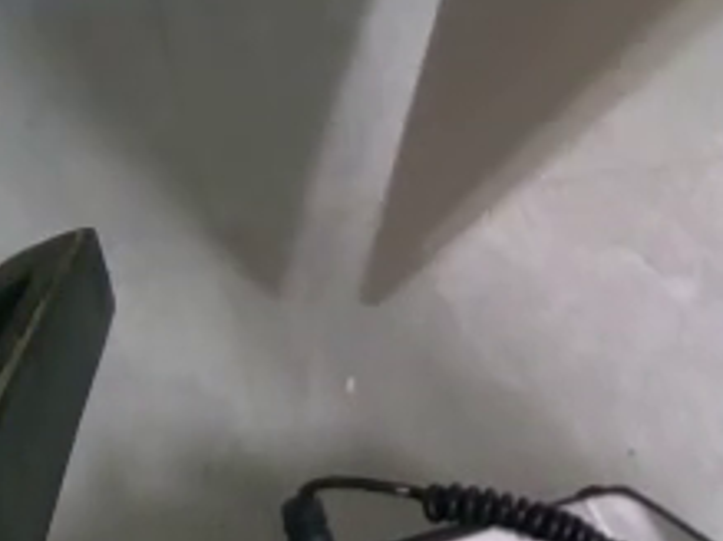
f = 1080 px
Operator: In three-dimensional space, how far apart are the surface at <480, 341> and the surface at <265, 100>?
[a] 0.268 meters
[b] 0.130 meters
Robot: [a]
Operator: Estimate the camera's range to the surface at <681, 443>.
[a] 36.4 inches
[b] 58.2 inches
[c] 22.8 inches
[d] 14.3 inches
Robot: [a]
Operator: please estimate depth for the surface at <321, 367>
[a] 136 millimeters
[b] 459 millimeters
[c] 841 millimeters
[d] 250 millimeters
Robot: [c]
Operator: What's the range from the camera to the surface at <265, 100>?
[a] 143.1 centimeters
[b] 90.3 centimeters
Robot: [b]
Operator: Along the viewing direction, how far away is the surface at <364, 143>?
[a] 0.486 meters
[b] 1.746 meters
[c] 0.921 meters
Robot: [c]
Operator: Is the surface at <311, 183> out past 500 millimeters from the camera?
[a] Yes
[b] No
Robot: [a]
